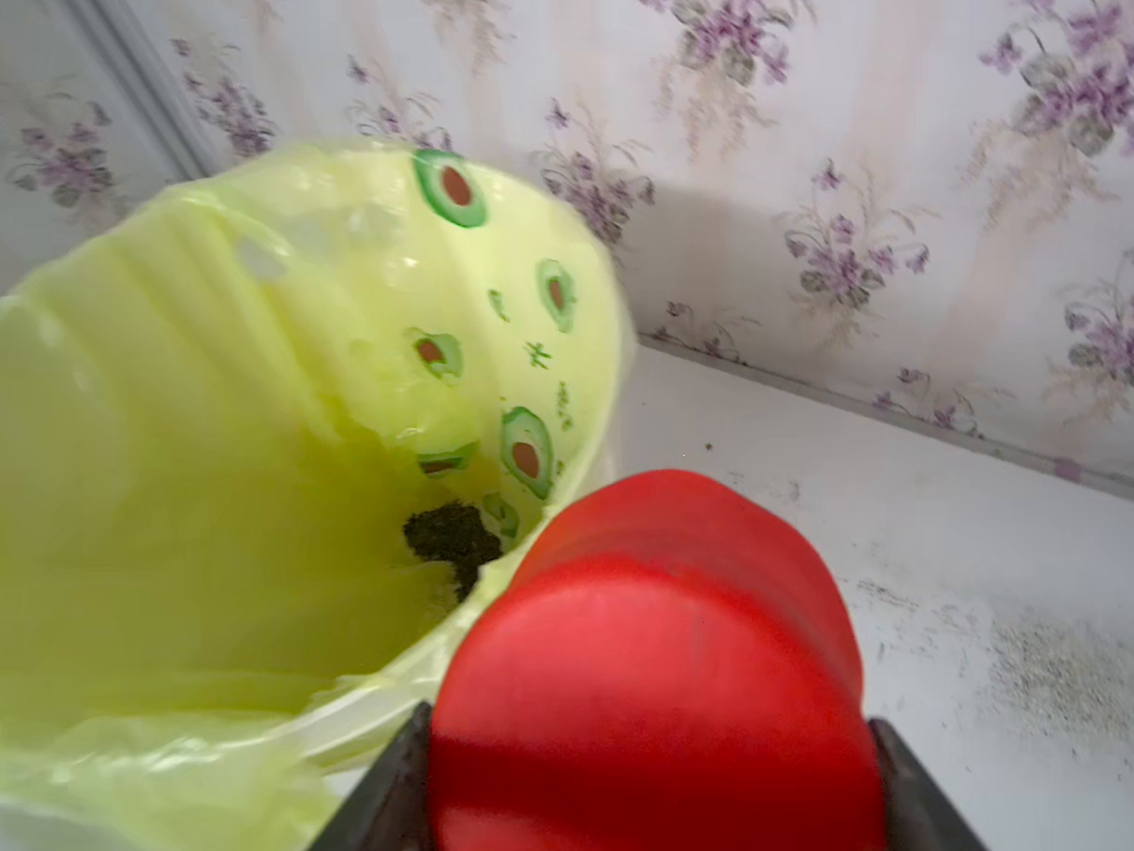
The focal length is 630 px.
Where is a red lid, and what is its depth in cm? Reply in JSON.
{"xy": [657, 791], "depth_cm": 7.7}
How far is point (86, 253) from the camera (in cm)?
27.7
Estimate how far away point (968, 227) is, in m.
0.48
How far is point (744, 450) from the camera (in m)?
0.56
